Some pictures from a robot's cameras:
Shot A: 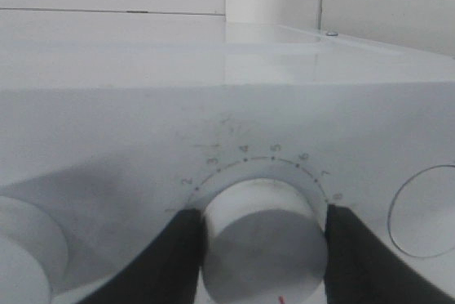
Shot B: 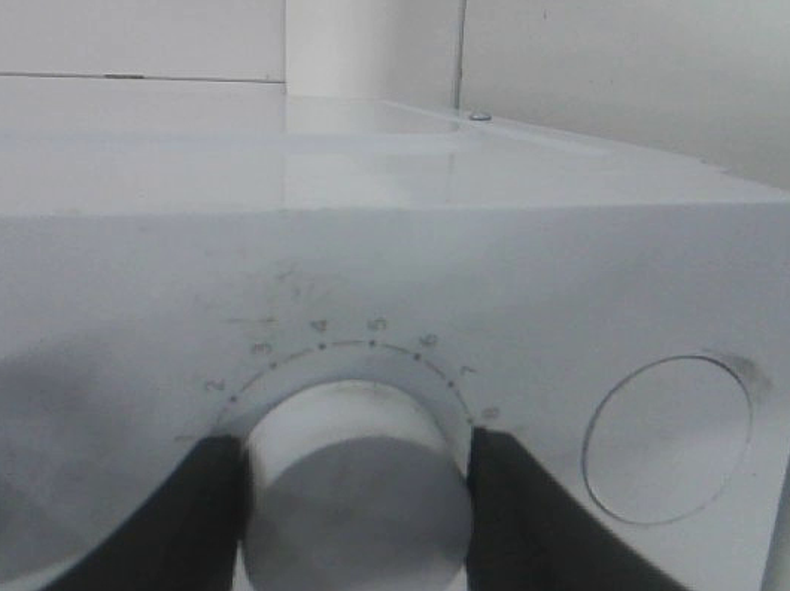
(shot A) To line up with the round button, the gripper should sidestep right.
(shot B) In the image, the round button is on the right.
